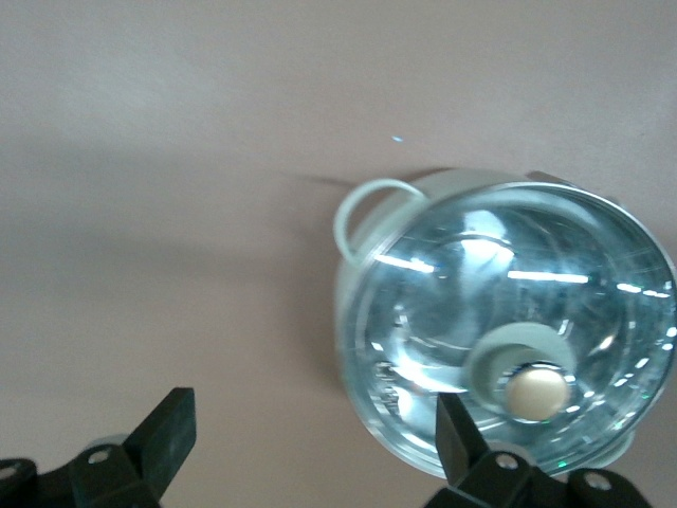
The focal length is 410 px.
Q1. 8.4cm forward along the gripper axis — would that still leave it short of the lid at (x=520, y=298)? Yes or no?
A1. Yes

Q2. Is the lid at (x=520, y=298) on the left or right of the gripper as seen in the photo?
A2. right

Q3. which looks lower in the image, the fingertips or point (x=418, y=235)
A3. The fingertips

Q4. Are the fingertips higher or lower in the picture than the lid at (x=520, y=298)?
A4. Lower

